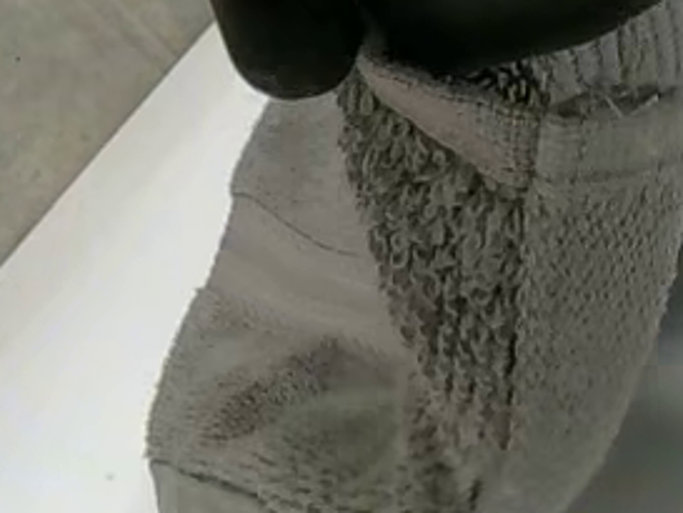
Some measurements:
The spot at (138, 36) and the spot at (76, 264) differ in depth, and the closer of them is the spot at (76, 264).
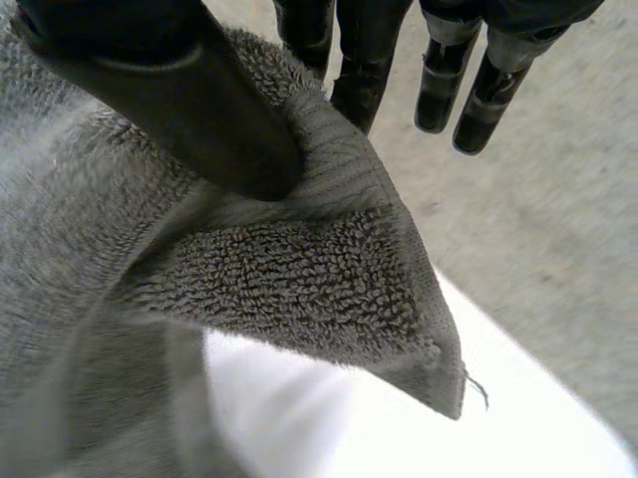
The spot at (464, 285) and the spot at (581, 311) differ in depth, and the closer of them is the spot at (581, 311).
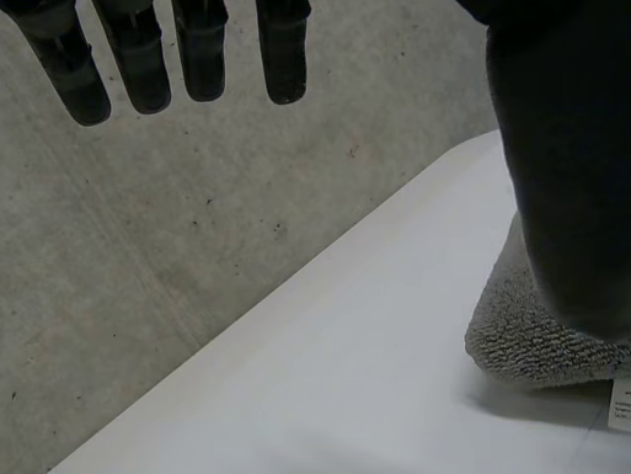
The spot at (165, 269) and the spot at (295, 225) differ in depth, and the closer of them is the spot at (165, 269).
